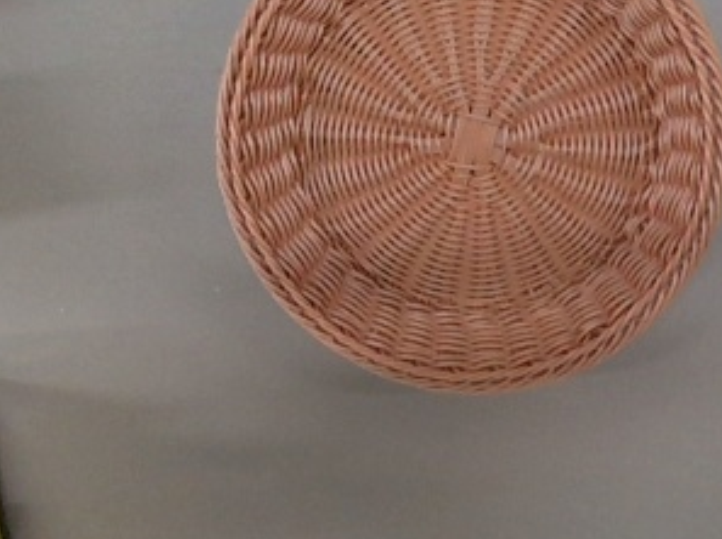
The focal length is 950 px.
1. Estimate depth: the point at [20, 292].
65.4 centimetres.
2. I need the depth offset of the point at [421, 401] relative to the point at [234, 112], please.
8.6 centimetres.
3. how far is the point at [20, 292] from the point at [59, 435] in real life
10.1 centimetres.
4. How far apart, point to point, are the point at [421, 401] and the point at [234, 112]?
22.6 centimetres.
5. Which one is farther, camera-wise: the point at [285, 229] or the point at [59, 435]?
The point at [59, 435].
